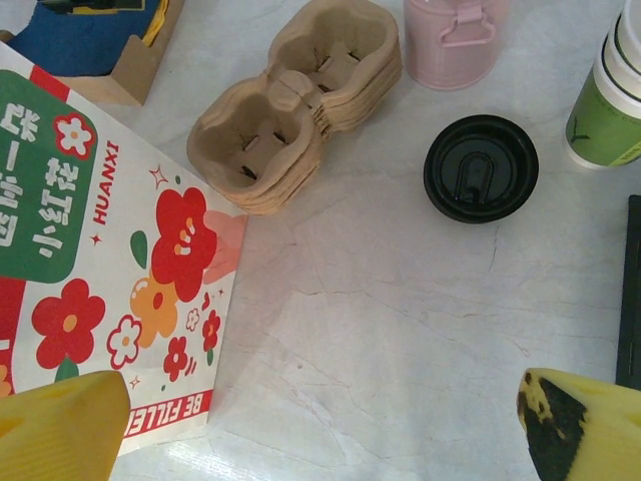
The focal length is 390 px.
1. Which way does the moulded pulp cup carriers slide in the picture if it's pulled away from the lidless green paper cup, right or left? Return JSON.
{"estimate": "left"}
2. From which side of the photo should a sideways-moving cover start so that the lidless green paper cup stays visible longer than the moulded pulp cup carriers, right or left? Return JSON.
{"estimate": "left"}
